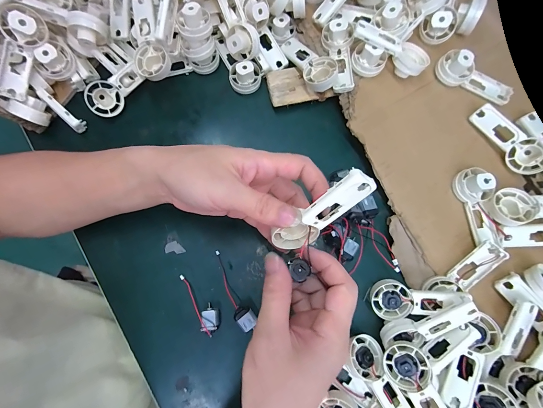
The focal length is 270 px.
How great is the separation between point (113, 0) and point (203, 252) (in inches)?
13.10

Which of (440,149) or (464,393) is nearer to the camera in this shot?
(464,393)

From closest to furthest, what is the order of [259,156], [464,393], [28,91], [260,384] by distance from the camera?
[260,384], [259,156], [464,393], [28,91]

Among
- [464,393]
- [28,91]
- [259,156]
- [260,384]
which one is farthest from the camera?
[28,91]

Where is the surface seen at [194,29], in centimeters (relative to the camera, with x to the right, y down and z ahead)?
(-8.8, -19.8, 31.2)

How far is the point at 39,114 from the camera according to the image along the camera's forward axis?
0.311 m

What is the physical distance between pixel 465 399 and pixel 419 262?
0.418 feet

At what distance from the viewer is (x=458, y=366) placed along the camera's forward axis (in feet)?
0.868

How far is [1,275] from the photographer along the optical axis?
0.253 metres

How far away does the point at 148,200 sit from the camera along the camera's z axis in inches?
9.66

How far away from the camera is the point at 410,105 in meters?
0.333

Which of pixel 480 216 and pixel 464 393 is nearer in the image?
pixel 464 393

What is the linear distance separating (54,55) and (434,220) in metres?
0.457

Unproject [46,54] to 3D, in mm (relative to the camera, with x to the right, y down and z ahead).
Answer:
(-244, -162, 297)

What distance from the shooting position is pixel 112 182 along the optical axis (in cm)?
23.5

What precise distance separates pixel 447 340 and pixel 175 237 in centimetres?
30.2

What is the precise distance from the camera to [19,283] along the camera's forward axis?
10.30 inches

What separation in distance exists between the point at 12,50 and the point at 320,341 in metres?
0.413

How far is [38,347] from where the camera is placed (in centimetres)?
23.5

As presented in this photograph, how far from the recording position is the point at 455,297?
272mm

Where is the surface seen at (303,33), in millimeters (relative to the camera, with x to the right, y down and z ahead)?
(42, -222, 358)

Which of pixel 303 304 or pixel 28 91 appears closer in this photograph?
pixel 303 304
